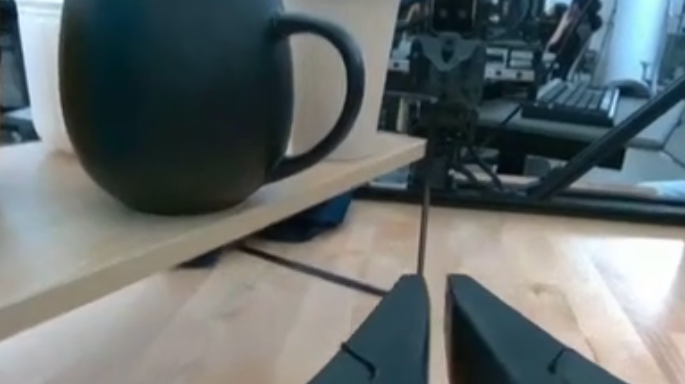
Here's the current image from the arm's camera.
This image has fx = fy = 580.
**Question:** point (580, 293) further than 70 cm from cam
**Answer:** no

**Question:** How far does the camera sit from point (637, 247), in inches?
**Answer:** 25.7 in

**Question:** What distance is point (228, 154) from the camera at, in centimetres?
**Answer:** 25.5 cm

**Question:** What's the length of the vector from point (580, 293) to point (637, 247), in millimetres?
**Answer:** 170 mm

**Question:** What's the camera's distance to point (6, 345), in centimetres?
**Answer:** 43.5 cm

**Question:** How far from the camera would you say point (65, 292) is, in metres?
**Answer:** 0.211 m

